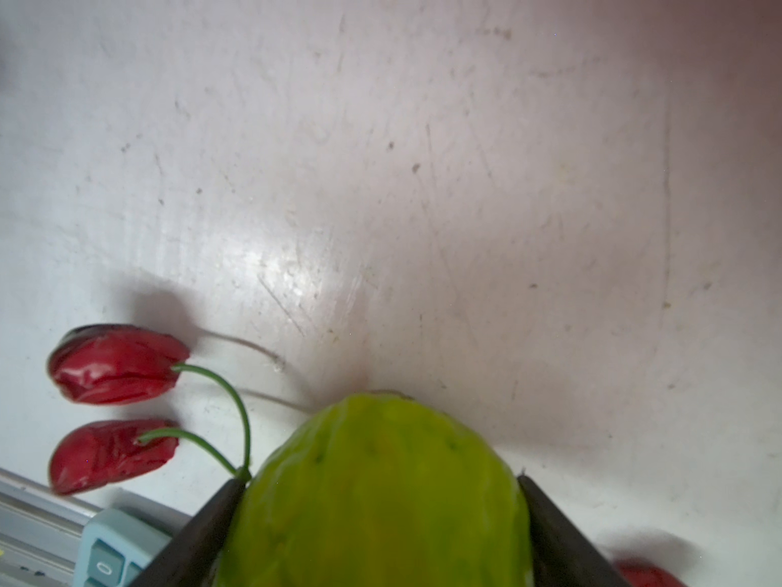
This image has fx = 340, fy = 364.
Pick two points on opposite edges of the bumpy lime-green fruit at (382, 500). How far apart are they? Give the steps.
Physical size ~ 6.3 cm
Edges: (243, 500), (524, 500)
Apparent size = 524 - 243 = 281 px
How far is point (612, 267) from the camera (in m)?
0.086
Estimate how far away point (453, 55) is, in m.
0.075
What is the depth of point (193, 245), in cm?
9.9
